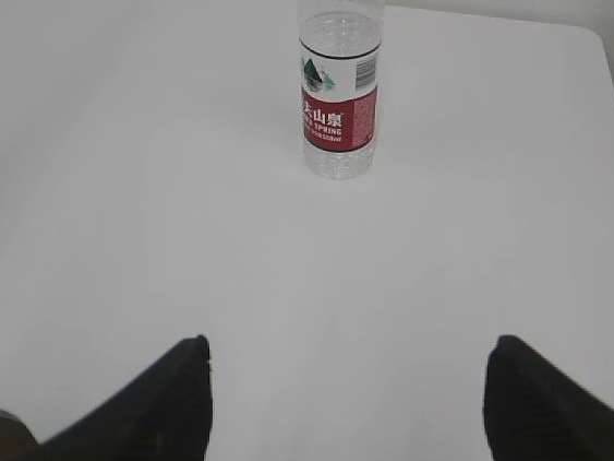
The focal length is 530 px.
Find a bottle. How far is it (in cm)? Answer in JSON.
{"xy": [339, 93], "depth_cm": 41.1}
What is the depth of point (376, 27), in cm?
38.7
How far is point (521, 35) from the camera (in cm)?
64.6
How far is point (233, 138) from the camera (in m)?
0.512
